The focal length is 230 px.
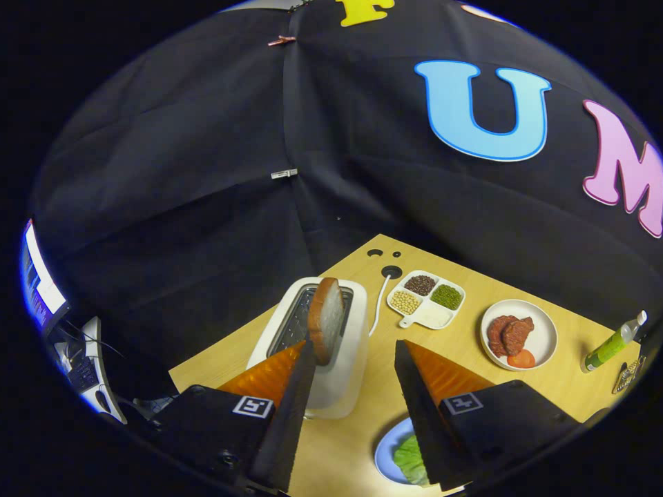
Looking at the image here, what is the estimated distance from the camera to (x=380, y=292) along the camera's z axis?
50.1 cm

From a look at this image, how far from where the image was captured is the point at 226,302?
819 mm

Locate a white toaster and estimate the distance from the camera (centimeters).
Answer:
(342, 345), 23.9 centimeters

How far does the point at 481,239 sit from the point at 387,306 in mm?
337

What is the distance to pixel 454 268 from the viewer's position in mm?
553

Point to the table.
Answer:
(378,386)

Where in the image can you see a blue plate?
[387, 450]

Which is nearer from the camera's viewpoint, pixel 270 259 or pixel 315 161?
pixel 315 161

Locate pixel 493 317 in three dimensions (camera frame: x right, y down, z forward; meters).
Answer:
(0.341, 0.169, 0.371)

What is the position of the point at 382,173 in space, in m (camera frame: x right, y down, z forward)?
(0.155, -0.271, 0.663)

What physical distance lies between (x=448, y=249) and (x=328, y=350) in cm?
54.9

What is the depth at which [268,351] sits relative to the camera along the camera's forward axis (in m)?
0.240

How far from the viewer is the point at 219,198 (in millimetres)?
711

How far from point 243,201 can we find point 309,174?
28.2 centimetres

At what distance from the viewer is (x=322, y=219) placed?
95.2cm

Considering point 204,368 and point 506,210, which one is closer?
point 204,368

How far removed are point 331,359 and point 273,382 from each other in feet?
0.504

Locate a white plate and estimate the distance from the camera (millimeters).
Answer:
(540, 338), 287 millimeters

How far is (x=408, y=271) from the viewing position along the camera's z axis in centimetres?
56.8

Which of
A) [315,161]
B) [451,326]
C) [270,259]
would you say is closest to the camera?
[451,326]

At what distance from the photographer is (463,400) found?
0.184 feet
